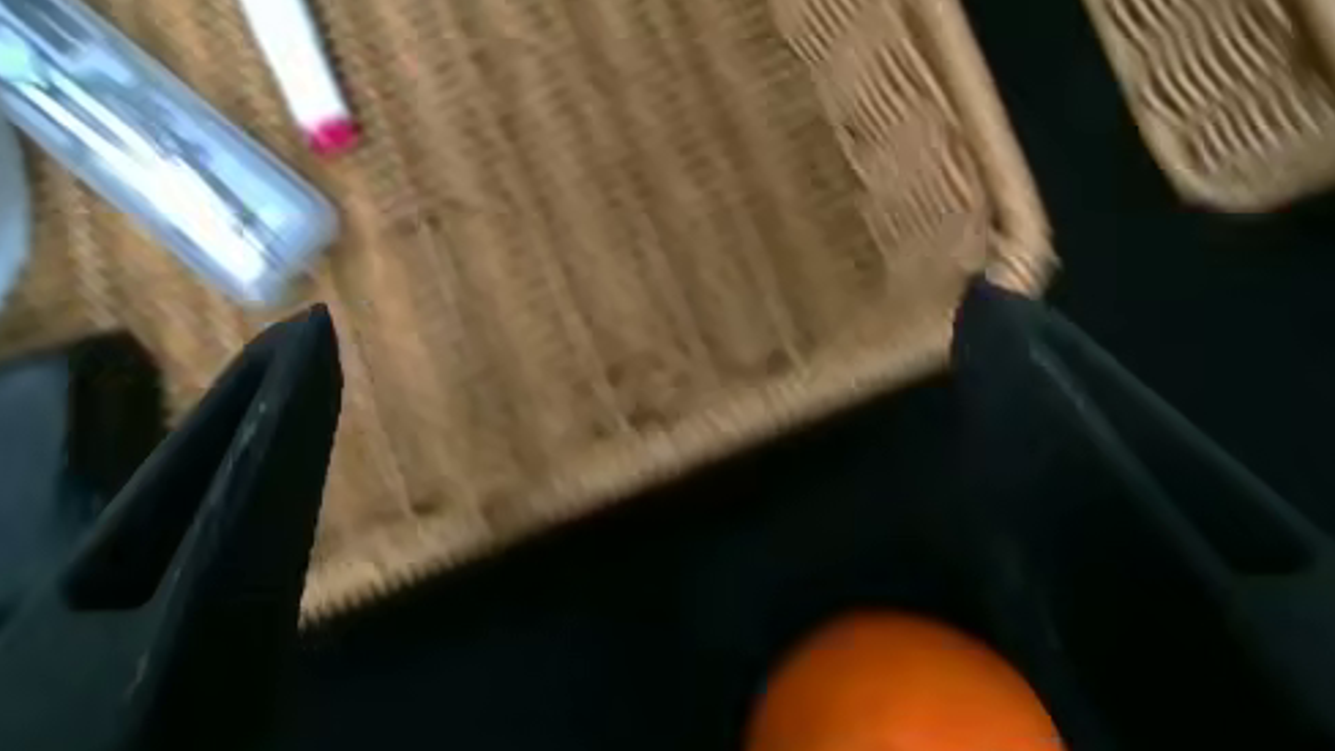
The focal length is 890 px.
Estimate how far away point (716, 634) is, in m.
0.243
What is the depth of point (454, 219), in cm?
24.7
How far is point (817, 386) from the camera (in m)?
0.188
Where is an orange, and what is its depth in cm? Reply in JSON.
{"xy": [910, 725], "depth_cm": 19.2}
